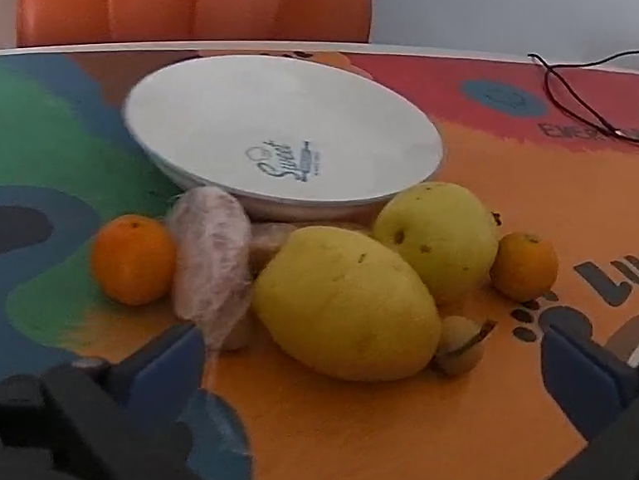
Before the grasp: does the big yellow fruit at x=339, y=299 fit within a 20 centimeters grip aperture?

Yes.

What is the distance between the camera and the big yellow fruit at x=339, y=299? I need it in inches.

Depth: 9.2 inches.

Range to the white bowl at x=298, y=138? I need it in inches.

The white bowl at x=298, y=138 sits about 16.9 inches away.

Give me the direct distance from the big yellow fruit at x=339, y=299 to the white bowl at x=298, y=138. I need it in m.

About 0.215 meters.

